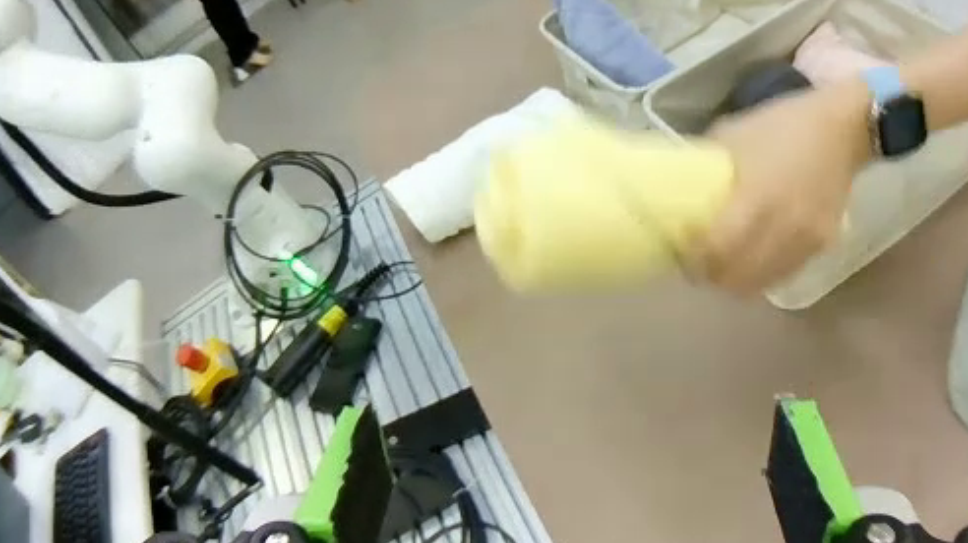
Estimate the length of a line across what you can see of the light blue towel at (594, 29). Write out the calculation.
Actual size ≈ 6.5 cm
Edges: (576, 50), (614, 8)
Apparent size = √((614 − 576)² + (50 − 8)²) = 57 px
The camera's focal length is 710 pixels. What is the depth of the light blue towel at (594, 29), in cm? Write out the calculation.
Distance from the camera = focal length × actual size / apparent size = 710 × 6.5 / 57 = 81.0 cm
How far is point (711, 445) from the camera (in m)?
0.57
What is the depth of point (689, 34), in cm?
93.5
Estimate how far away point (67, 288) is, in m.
2.67
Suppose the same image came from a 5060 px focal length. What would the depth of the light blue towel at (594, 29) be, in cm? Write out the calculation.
Distance from the camera = focal length × actual size / apparent size = 5060 × 6.5 / 57 = 577.0 cm
